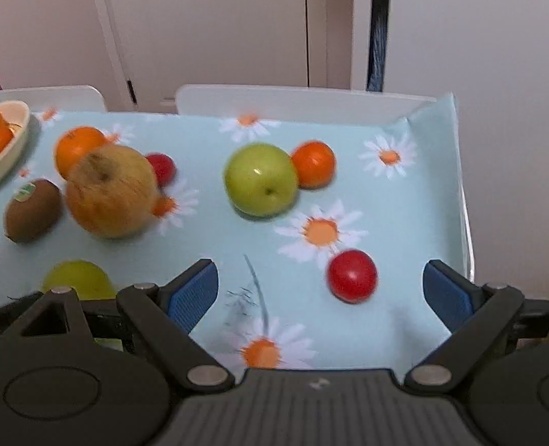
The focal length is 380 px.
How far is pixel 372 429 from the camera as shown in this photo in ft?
0.16

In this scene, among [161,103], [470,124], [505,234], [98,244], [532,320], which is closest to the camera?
[532,320]

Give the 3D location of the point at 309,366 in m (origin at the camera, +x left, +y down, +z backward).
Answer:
(-0.019, 0.086, -0.215)

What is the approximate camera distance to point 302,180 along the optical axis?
30.0cm

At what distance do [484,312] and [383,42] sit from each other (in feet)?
1.19

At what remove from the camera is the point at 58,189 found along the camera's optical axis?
31.2 centimetres

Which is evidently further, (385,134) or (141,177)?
(385,134)

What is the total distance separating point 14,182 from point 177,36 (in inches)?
43.28

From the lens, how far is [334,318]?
0.771ft

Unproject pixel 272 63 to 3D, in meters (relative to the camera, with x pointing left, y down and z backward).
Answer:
(0.014, -0.558, -1.256)

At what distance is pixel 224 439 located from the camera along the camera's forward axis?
47mm

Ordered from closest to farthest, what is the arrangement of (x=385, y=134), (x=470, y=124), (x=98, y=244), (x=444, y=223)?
(x=444, y=223) → (x=98, y=244) → (x=385, y=134) → (x=470, y=124)

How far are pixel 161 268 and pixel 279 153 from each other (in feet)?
0.40

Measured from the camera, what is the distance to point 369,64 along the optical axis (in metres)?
0.39

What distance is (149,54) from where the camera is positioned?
133.6cm

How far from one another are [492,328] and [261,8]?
4.150 feet

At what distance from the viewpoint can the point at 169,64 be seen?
1352mm

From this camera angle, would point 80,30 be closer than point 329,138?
No

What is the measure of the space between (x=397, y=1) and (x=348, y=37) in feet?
2.92

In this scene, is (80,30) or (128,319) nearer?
(128,319)

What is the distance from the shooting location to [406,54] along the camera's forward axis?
1.185 ft

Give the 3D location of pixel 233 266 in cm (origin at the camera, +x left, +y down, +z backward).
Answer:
(2.9, 3.1, -27.0)
